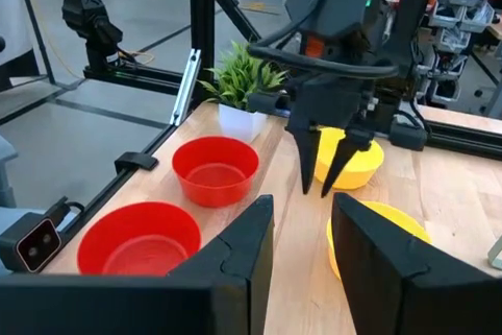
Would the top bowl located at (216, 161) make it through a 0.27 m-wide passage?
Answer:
Yes
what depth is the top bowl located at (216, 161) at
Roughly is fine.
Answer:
0.52 m
